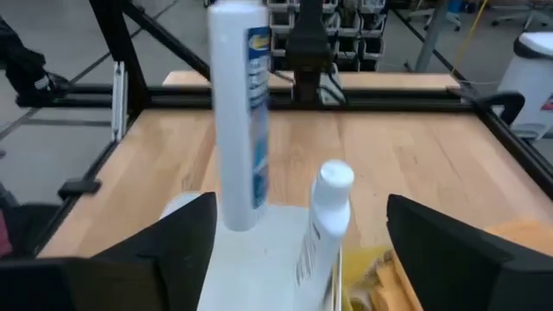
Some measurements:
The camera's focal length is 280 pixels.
the white bin near (269, 238) sideways correction (centimetres; positive means right) = -2.3
tool-frame up/down offset to the white bin near (269, 238) (centimetres; count down as positive) = 17.2
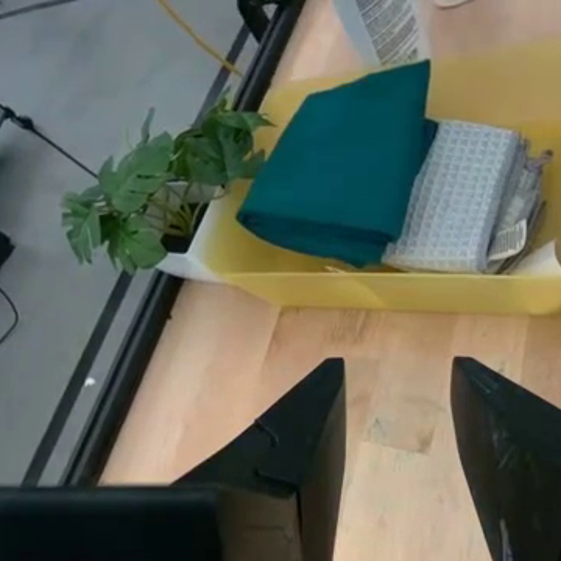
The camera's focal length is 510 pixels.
the grey cloth near (462, 181) sideways correction (centimetres; count right as positive) = 6.4
tool-frame up/down offset to the grey cloth near (462, 181) (centimetres; count down as positive) = -0.7
